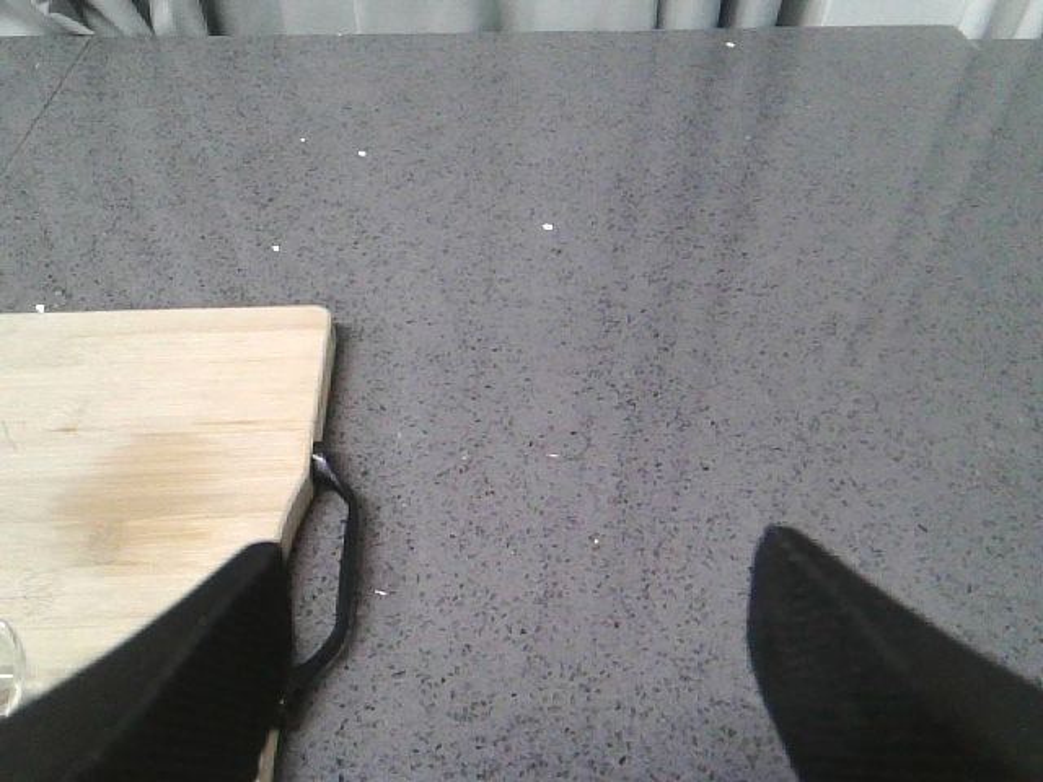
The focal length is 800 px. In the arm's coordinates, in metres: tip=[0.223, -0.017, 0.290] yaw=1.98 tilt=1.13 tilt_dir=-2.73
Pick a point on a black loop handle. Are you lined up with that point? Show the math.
Black loop handle: at (334, 571)
Going straight down, the gripper lands: below the image
Error right in the image ~ -0.078 m
Error up in the image ~ 0.107 m
Image right, in the arm's axes = (cos(yaw), sin(yaw)) = (cos(1.98), sin(1.98)) = (-0.398, 0.917)
Image up, in the arm's axes = (-sin(yaw), cos(yaw)) = (-0.917, -0.398)
Move = error right * image right + error up * image up = -0.078 * (-0.398, 0.917) + 0.107 * (-0.917, -0.398) = (-0.067, -0.114) m
Target = tip + move = (0.223, -0.017) + (-0.067, -0.114) = (0.156, -0.131) m
Distance to move = sqrt((-0.067)**2 + (-0.114)**2) = 0.132 m
Lined up (within 0.02 m)? 0.132 >= 0.02, so no
